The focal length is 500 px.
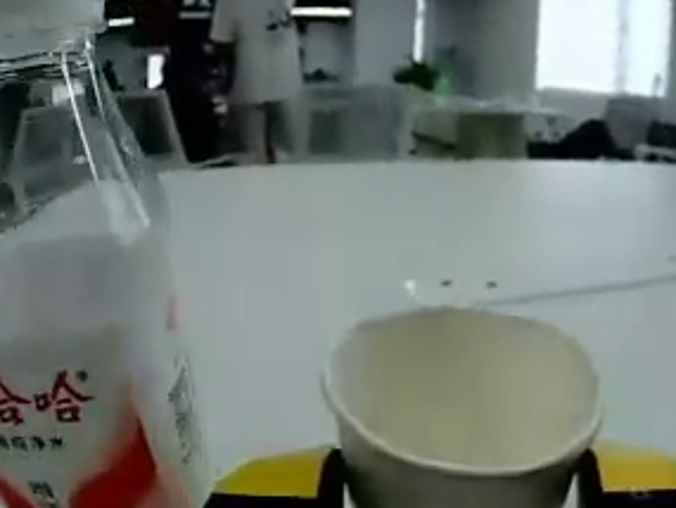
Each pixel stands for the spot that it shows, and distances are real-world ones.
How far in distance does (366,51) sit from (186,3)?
9.294 ft

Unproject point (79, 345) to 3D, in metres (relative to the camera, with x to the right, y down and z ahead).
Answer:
(-0.043, 0.015, 0.074)

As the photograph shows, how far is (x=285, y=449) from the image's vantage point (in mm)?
205

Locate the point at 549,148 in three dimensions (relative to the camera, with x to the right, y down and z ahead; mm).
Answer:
(1090, -555, 2425)

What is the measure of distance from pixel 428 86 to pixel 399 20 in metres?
2.40

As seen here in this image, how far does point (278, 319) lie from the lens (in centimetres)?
32.3

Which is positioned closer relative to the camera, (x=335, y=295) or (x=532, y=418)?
(x=532, y=418)

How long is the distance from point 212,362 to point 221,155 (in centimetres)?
208.4

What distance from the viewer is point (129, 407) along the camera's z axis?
3.16 inches

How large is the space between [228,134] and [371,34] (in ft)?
11.72

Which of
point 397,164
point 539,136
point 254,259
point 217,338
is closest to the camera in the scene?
point 217,338

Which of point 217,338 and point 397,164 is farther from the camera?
point 397,164

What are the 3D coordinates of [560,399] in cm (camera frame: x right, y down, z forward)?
(5.3, 3.7, 11.1)

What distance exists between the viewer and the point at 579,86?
11.508 feet

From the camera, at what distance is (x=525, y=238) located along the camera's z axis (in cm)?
46.9

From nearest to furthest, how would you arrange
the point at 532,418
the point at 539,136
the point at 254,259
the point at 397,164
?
1. the point at 532,418
2. the point at 254,259
3. the point at 397,164
4. the point at 539,136

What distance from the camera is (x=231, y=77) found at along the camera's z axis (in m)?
2.40

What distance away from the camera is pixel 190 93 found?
6.919ft

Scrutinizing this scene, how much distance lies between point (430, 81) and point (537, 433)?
349.3cm

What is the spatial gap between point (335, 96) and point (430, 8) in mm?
4723

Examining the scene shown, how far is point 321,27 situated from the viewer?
5388 mm

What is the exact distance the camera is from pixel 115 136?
0.09 metres
